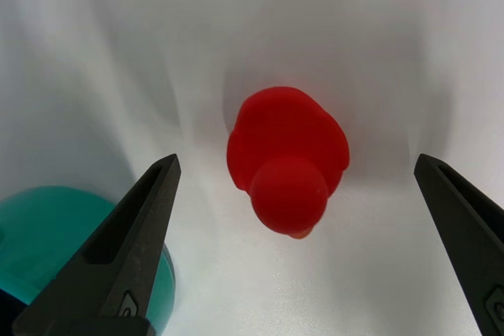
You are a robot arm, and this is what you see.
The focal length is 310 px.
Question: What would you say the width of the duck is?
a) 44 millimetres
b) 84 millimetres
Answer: a)

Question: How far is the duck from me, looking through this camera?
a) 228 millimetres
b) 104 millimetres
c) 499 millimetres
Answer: b)

